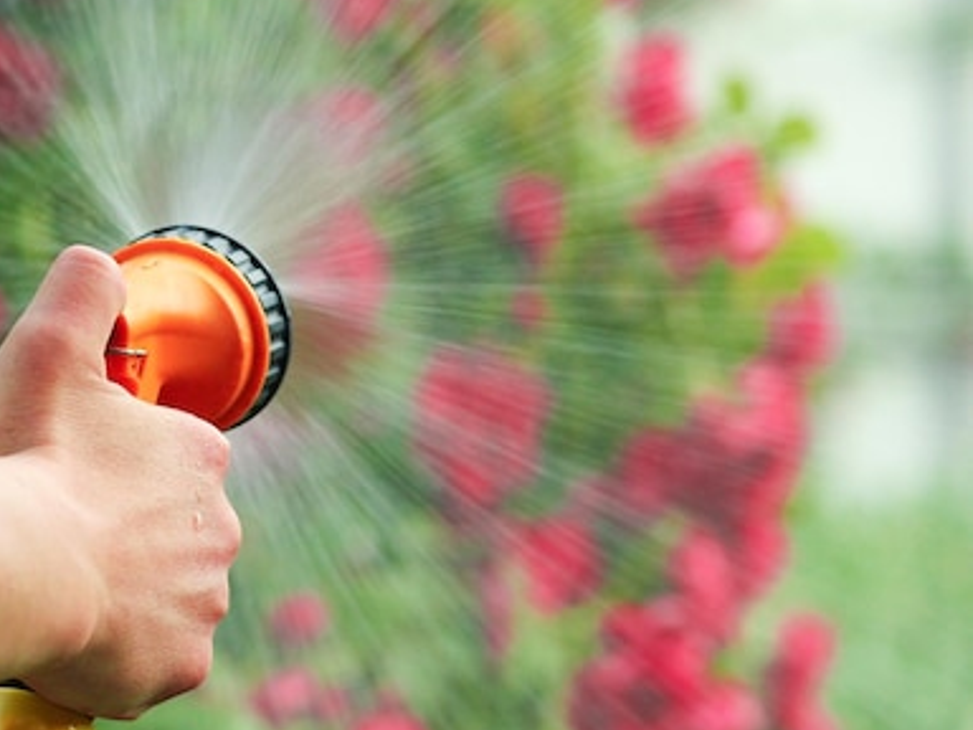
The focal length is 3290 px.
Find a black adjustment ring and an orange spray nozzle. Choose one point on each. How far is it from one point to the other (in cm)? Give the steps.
Black adjustment ring: at (257, 290), depth: about 76.4 cm
Orange spray nozzle: at (198, 325), depth: about 75.0 cm
Difference across the image: about 1.6 cm
Depth difference = 76.4 - 75.0 = 1.4 cm
Straight-line distance = sqrt(difference across the image^2 + depth difference^2) = sqrt(1.6^2 + 1.4^2) = 2.1 cm
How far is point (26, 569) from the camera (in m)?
0.616
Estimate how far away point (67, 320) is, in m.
0.680
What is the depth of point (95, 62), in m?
1.135
